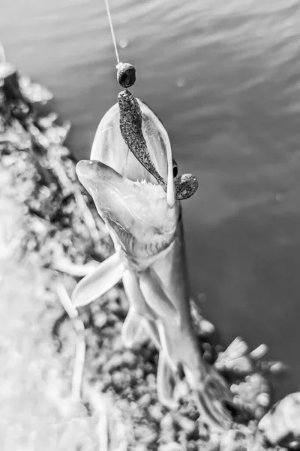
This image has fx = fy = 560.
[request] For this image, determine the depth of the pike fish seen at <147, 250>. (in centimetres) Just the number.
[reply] 51.8
